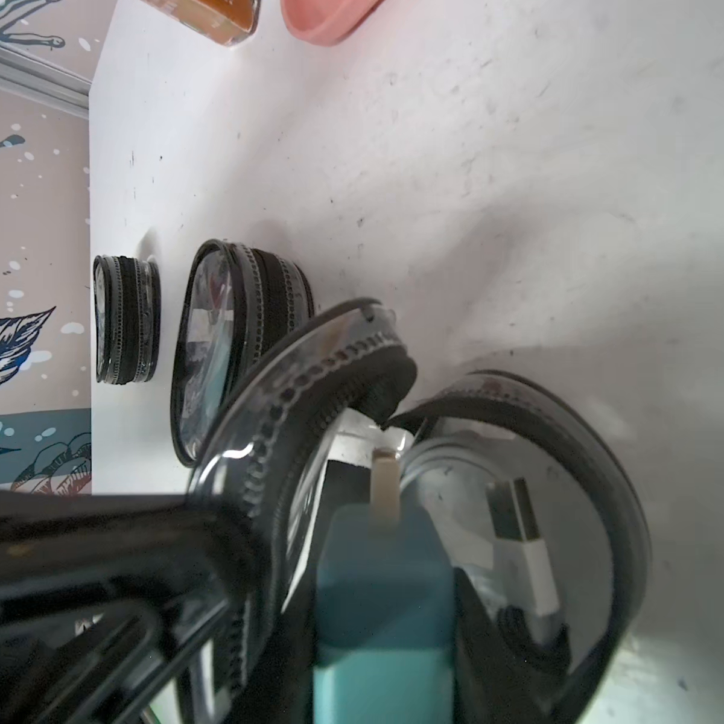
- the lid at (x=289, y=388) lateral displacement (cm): 1.6 left
